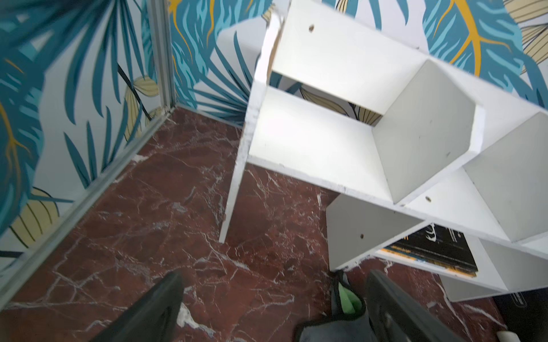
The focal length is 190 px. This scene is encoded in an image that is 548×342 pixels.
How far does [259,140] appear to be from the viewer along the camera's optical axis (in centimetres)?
21.9

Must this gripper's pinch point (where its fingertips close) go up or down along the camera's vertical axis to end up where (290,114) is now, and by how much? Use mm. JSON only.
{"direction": "up", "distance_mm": 124}

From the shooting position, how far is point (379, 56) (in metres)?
0.244

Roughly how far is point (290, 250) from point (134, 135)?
1.616 feet

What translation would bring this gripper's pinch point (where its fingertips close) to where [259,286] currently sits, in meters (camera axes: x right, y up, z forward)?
(-0.027, -0.154, 0.264)

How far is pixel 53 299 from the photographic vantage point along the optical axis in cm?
27.0

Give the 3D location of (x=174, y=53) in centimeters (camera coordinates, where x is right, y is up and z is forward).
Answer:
(-26.3, 29.3, 51.2)

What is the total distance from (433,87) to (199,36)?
1.640ft

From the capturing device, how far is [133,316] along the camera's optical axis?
0.238 ft

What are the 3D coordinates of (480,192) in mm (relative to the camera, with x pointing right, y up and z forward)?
(331, -34, 304)

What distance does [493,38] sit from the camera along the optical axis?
0.405 metres

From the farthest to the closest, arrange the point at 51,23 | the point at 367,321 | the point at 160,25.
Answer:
the point at 160,25
the point at 367,321
the point at 51,23

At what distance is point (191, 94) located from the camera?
58.9 cm

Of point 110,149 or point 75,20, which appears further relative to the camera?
point 110,149

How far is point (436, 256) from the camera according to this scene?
0.339m

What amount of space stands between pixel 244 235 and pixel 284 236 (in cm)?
9.2

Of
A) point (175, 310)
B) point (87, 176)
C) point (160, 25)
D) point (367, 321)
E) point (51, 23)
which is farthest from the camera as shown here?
point (160, 25)

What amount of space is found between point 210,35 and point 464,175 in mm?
593

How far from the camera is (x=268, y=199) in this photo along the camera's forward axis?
47.8 cm

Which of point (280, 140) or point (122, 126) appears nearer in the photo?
point (280, 140)

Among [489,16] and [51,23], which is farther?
[489,16]

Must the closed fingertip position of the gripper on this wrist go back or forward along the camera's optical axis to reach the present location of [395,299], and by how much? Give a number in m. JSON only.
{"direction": "back", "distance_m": 0.029}

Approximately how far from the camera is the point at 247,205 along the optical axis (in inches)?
17.68

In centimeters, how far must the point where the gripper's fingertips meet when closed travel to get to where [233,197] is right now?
17.5

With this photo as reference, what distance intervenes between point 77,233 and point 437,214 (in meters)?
0.546

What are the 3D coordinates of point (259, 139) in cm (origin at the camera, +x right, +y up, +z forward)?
(-1.5, 3.3, 22.0)

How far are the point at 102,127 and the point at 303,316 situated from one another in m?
0.539
